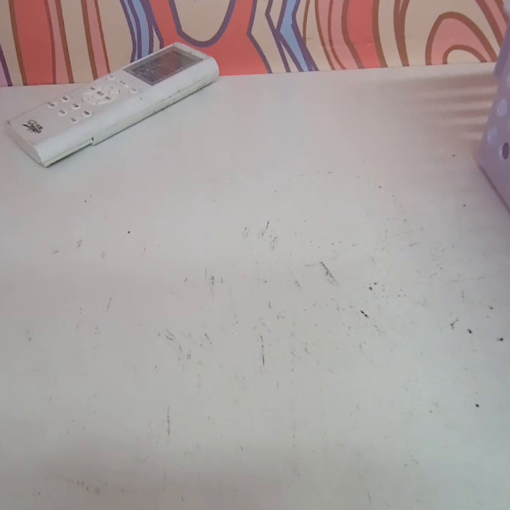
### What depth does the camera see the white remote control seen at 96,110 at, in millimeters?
Close to 331 mm.

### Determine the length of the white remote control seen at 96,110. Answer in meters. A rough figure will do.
Looks like 0.16 m.

